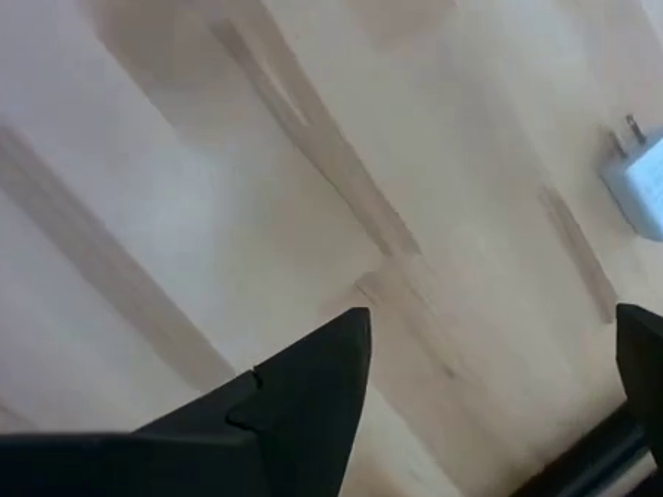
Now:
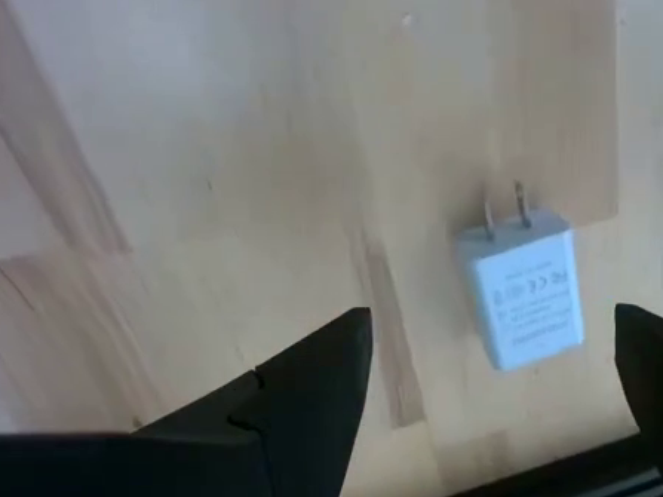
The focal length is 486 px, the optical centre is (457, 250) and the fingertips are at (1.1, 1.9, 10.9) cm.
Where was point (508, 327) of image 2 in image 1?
[661, 206]
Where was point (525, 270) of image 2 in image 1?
[658, 164]
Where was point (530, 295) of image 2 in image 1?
out of view
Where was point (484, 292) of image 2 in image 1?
[638, 189]
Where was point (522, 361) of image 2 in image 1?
out of view
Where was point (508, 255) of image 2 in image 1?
[643, 160]
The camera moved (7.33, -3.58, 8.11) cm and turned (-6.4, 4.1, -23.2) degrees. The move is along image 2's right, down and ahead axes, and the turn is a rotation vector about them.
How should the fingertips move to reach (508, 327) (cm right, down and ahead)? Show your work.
Match in image 1: (661, 206)
Lens distortion: small
With the camera's turn undone = (661, 206) rotated by (6.4, -4.1, 23.2) degrees = (635, 230)
Parallax in x = 635 - 508 = 127 px
Pixels from centre = 635 - 457 = 178 px
Depth = (focal length · move right - pixels from centre · move ahead) / parallax = (486 · 7.33 - 178 · 8.11) / 127 = (3562.38 - 1443.58) / 127 = 2118.8 / 127 = 16.7 cm
Right of the camera = (x - centre x) · depth / focal length = (508 - 457) · 16.7 / 486 = 1.8 cm
Down from the camera = (y - centre y) · depth / focal length = (327 - 250) · 16.7 / 486 = 2.6 cm
Offset = (right, down, depth) - fingertips = (1.8, 2.6, 16.7) - (1.1, 1.9, 10.9) = (0.7, 0.7, 5.8) cm
Would closing now pinch that exact spot? no
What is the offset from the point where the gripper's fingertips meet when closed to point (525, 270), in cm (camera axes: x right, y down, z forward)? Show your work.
Match in image 1: (658, 164)
Lens distortion: small
With the camera's turn undone = (658, 164) rotated by (6.4, -4.1, 23.2) degrees = (650, 191)
Parallax in x = 650 - 525 = 125 px
Pixels from centre = 650 - 457 = 193 px
Depth = (focal length · move right - pixels from centre · move ahead) / parallax = (486 · 7.33 - 193 · 8.11) / 125 = (3562.38 - 1565.23) / 125 = 1997.15 / 125 = 16.0 cm
Right of the camera = (x - centre x) · depth / focal length = (525 - 457) · 16.0 / 486 = 2.2 cm
Down from the camera = (y - centre y) · depth / focal length = (270 - 250) · 16.0 / 486 = 0.7 cm
Offset = (right, down, depth) - fingertips = (2.2, 0.7, 16.0) - (1.1, 1.9, 10.9) = (1.1, -1.2, 5.1) cm
Would closing now pinch that exact spot? no
